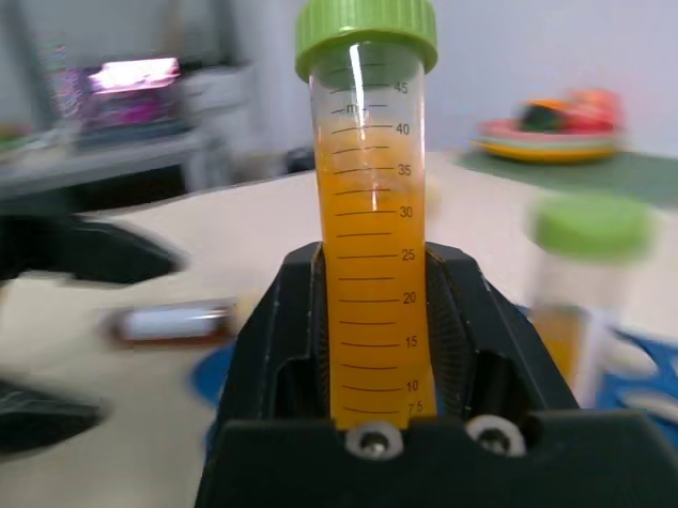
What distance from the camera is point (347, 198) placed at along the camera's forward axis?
0.093 m

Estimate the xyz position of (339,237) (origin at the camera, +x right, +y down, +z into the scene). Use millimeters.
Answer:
(0, -4, 95)

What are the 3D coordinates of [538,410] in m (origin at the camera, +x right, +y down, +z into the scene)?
(0.030, 0.024, 0.064)

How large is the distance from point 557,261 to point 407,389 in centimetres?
6.5

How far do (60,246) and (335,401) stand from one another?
134mm

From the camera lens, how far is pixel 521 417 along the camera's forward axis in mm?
65

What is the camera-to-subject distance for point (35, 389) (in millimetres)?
113

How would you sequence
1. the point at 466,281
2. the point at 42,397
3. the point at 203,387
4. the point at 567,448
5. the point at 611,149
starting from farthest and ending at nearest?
1. the point at 611,149
2. the point at 203,387
3. the point at 42,397
4. the point at 466,281
5. the point at 567,448

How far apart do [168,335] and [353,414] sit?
0.196m

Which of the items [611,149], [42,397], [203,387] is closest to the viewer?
[42,397]

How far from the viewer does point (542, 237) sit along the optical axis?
126 mm

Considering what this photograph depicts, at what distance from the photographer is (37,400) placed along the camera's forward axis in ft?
0.350

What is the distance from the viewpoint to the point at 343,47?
86 mm

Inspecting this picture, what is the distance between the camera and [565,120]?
596 mm

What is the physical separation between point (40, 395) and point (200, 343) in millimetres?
162

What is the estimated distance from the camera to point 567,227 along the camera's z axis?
4.79 inches

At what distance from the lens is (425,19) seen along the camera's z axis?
0.088 meters

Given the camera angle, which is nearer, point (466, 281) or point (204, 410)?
point (466, 281)

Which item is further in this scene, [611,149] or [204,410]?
[611,149]

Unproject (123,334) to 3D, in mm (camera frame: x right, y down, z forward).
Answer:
(-137, 51, 265)

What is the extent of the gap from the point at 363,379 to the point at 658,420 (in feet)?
0.431

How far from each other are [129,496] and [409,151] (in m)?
0.185
